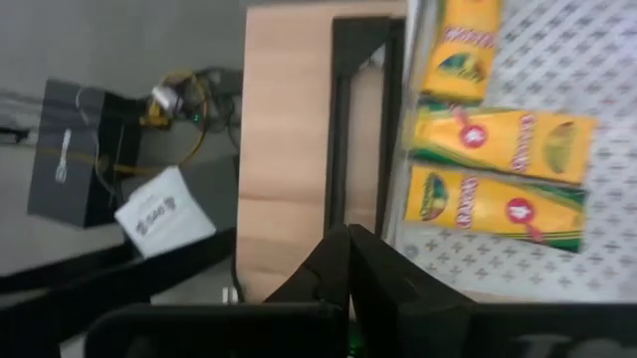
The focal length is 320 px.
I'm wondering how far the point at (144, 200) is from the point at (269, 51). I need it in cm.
116.4
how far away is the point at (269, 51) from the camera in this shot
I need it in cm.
38.1
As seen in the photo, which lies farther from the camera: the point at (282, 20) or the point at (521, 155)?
point at (282, 20)
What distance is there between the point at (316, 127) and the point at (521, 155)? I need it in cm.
22.1
